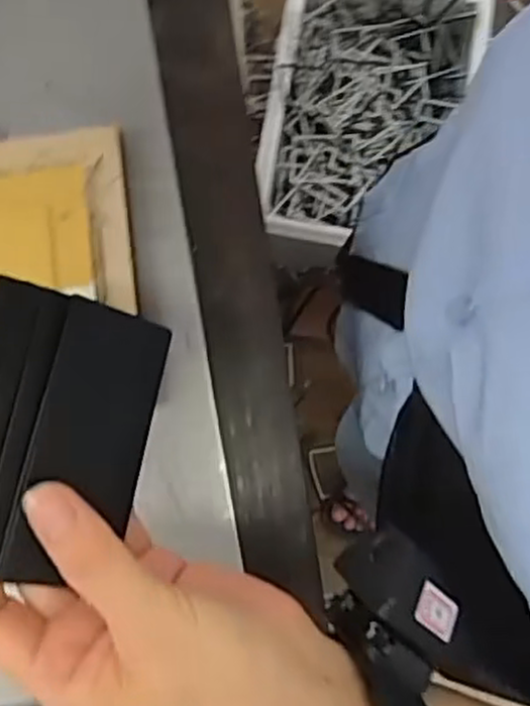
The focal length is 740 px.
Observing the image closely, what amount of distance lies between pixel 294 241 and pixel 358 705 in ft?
3.017

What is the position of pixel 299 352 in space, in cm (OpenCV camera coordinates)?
(5.8, -0.7, 132.7)

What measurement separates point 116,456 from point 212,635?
0.076 m

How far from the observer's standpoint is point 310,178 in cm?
122.9

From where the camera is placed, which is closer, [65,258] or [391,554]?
[391,554]

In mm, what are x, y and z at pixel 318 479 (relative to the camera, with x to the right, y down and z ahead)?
(88, 210, 1301)

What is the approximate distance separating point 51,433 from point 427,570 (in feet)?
0.500

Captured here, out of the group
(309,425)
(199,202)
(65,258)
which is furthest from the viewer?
(309,425)

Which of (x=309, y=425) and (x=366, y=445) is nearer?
(x=366, y=445)

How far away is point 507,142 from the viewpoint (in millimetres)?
286

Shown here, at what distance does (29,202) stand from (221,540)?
0.679ft

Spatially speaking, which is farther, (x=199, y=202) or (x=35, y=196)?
(x=199, y=202)

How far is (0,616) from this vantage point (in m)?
0.260

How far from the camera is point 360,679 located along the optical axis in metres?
0.290

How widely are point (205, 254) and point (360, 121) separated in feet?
2.882

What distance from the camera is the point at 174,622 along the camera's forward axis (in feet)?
0.819

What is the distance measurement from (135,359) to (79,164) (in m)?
0.160

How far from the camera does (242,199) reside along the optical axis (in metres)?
0.453

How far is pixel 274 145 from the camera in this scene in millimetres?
1230

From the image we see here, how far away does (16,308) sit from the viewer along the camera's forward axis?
10.12 inches

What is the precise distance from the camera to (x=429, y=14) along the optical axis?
124.5 cm

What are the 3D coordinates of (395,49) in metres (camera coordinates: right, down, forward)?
(0.224, -0.529, 1.245)

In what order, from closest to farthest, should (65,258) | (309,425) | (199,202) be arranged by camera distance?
(65,258)
(199,202)
(309,425)
